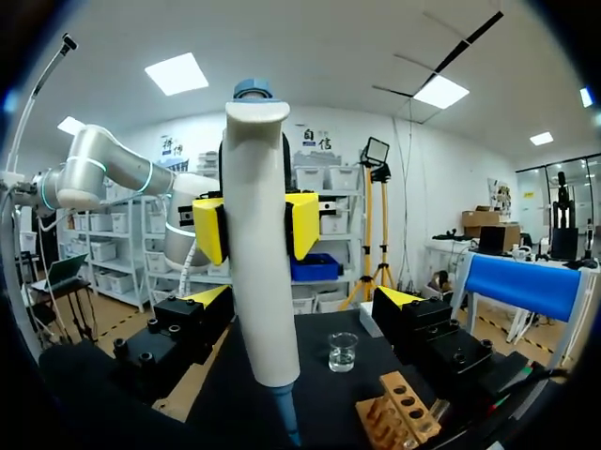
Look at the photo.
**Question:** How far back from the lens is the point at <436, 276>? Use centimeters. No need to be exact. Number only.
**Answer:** 195

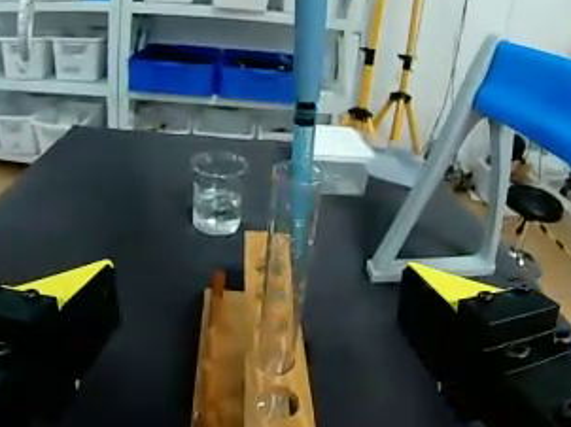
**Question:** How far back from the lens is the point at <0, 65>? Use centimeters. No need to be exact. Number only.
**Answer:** 182

